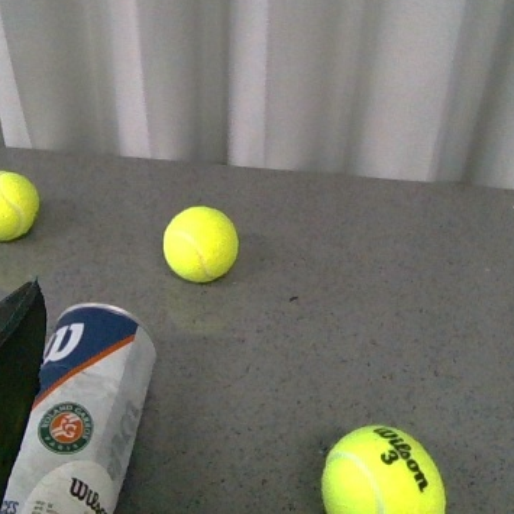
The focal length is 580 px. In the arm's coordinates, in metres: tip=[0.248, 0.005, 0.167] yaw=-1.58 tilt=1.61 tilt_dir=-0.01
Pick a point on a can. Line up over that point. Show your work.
Can: pixel (89, 413)
Where the gripper would land: below the picture
Gap right in the picture ≈ -0.093 m
Gap up in the picture ≈ 0.147 m
Picture right, in the arm's axes = (cos(yaw), sin(yaw)) = (cos(-1.58), sin(-1.58)) = (-0.009, -1.000)
Picture up, in the arm's axes = (-sin(yaw), cos(yaw)) = (1.000, -0.009)
Move = gap right * picture right + gap up * picture up = -0.093 * (-0.009, -1.000) + 0.147 * (1.000, -0.009) = (0.148, 0.092) m
Goal = tip + move = (0.248, 0.005) + (0.148, 0.092) = (0.396, 0.097) m
Length of the move = sqrt(0.148^2 + 0.092^2) = 0.174 m
Lined up before the move (within 0.02 m)? 0.174 >= 0.02, so no
